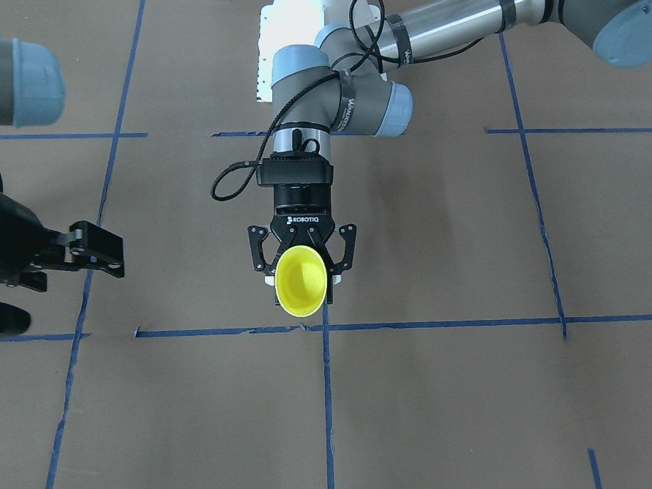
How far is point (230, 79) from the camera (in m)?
1.042
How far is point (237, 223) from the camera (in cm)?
90.8
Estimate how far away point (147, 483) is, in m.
0.728
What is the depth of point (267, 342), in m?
0.820
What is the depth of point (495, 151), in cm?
100.0
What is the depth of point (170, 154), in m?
0.962
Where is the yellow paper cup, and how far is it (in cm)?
(300, 281), 63.3 cm
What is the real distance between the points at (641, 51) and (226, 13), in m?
0.844
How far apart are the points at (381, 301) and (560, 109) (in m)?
0.580
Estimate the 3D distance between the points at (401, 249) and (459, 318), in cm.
15.7
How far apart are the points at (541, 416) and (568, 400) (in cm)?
5.7
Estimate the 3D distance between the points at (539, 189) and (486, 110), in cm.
20.6
